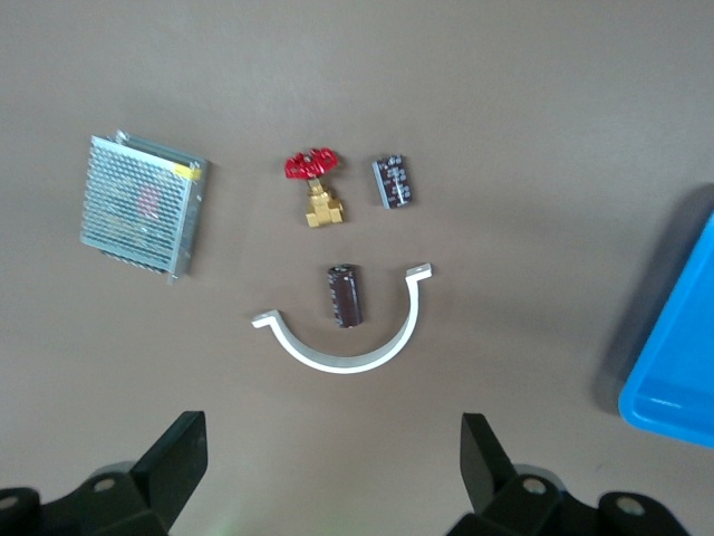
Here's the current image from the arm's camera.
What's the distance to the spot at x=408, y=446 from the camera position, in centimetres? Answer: Roughly 52.6cm.
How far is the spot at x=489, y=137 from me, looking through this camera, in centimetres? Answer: Roughly 41.6cm.
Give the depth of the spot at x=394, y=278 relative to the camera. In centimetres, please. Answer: Roughly 46.6cm.
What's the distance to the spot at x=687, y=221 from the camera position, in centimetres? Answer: Roughly 42.4cm.
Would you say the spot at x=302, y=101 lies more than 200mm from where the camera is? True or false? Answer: True.
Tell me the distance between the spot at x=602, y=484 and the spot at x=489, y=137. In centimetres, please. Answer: Roughly 43.6cm.
